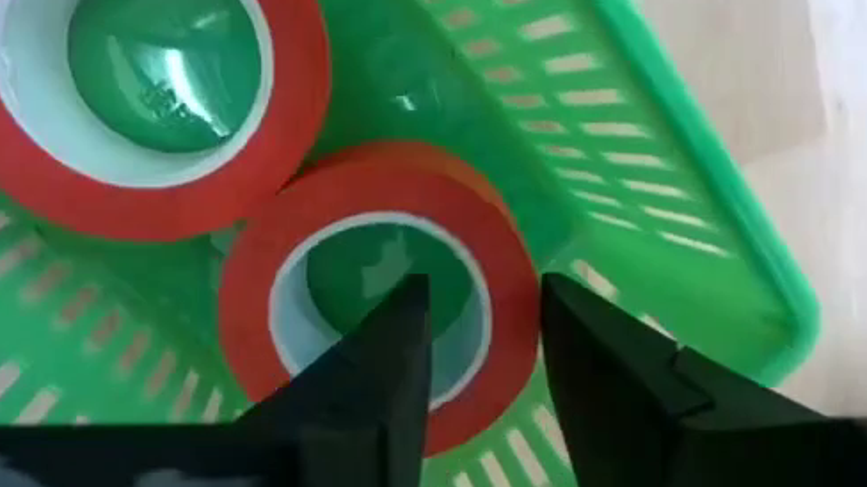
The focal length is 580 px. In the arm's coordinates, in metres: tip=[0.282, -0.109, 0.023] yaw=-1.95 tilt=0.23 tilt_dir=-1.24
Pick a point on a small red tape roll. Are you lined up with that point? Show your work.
Small red tape roll: pixel (357, 274)
Where the gripper would land: (499, 304)
Error right in the image ~ -0.026 m
Error up in the image ~ -0.003 m
Image right, in the arm's axes = (cos(yaw), sin(yaw)) = (cos(-1.95), sin(-1.95)) = (-0.370, -0.929)
Image up, in the arm's axes = (-sin(yaw), cos(yaw)) = (0.929, -0.370)
Move = error right * image right + error up * image up = -0.026 * (-0.370, -0.929) + (-0.003) * (0.929, -0.370) = (0.007, 0.025) m
Goal = tip + move = (0.282, -0.109) + (0.007, 0.025) = (0.289, -0.084) m
Distance to move = sqrt(0.007**2 + 0.025**2) = 0.026 m
Lined up (within 0.02 m)? 0.026 >= 0.02, so no
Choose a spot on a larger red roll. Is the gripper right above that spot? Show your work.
Larger red roll: pixel (118, 59)
Where the gripper would land: (499, 304)
Error right in the image ~ -0.072 m
Error up in the image ~ 0.046 m
Image right, in the arm's axes = (cos(yaw), sin(yaw)) = (cos(-1.95), sin(-1.95)) = (-0.370, -0.929)
Image up, in the arm's axes = (-sin(yaw), cos(yaw)) = (0.929, -0.370)
Move = error right * image right + error up * image up = -0.072 * (-0.370, -0.929) + 0.046 * (0.929, -0.370) = (0.069, 0.050) m
Goal = tip + move = (0.282, -0.109) + (0.069, 0.050) = (0.351, -0.059) m
Distance to move = sqrt(0.069**2 + 0.050**2) = 0.085 m
Lined up (within 0.02 m)? 0.085 >= 0.02, so no
